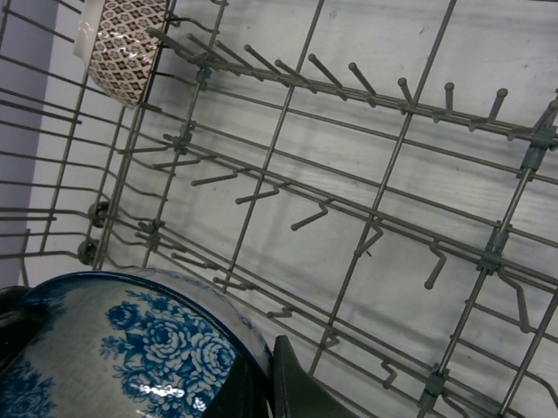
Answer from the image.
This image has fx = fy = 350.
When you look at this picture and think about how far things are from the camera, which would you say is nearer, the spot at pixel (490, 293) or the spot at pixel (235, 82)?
The spot at pixel (490, 293)
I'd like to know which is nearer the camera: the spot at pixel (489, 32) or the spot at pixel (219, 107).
The spot at pixel (489, 32)
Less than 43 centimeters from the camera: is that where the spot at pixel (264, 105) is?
Yep
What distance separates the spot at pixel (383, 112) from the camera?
Approx. 28.4 centimeters
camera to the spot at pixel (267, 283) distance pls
Approx. 32.0 centimeters
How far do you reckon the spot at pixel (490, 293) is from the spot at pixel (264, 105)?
Approx. 24.1 centimeters
